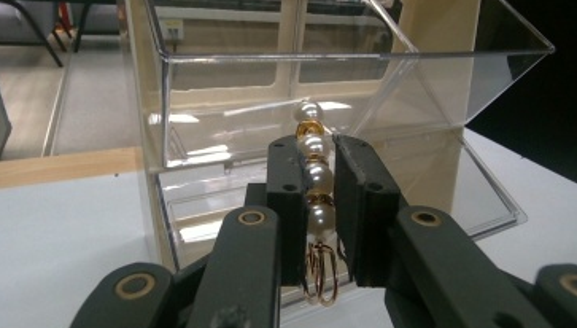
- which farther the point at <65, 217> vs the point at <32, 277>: The point at <65, 217>.
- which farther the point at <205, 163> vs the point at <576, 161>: The point at <576, 161>.
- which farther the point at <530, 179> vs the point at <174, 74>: The point at <530, 179>.
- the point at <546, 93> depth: 1.070 metres.
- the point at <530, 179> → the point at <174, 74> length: 0.550 metres.
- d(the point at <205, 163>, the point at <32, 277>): 0.188 metres.
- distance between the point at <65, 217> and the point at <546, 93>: 1.282 metres.
